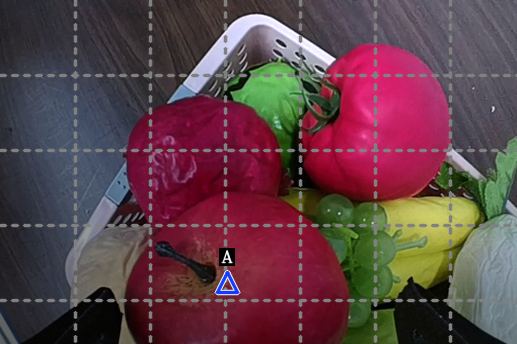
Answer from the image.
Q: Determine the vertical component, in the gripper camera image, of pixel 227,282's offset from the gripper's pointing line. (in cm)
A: You need 1.6 cm up.
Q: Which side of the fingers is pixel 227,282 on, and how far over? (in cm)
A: About 0.8 cm to the left, I think.
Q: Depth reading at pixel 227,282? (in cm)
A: The camera is 8.5 cm from pixel 227,282.
